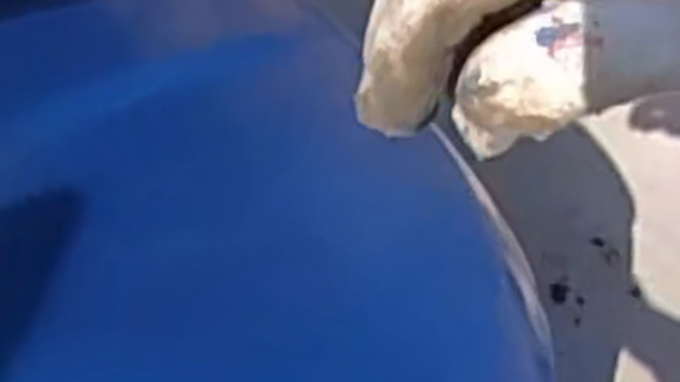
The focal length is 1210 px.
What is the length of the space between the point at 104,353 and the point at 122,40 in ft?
0.86

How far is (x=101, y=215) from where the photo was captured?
64.6cm

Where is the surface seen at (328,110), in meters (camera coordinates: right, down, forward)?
(-0.008, -0.053, 0.794)

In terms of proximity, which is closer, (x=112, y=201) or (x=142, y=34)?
(x=112, y=201)

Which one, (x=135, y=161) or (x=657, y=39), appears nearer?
(x=657, y=39)

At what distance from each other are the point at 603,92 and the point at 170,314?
1.171 ft

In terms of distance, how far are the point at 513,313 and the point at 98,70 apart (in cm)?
28.7

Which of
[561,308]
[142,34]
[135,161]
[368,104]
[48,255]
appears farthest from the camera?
[561,308]

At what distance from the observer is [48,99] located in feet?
2.24

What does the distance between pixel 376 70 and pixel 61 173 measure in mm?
352

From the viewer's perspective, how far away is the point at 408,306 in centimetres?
68.3

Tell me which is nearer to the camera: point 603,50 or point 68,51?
point 603,50

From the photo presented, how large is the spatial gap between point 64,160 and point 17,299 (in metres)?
0.11

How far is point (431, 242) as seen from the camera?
72.8cm

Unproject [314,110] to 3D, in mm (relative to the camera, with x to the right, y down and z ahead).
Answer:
(-17, -53, 791)

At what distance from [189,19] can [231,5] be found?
5.9cm

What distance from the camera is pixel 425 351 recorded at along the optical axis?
666mm

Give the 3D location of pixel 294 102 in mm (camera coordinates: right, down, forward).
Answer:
(-30, -58, 789)

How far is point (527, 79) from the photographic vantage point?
0.31 metres

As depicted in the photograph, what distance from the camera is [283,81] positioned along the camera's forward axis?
31.74 inches

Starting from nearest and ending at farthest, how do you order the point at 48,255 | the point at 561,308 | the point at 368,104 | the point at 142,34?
the point at 368,104, the point at 48,255, the point at 142,34, the point at 561,308

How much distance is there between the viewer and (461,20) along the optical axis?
1.071ft

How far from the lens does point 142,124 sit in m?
0.71
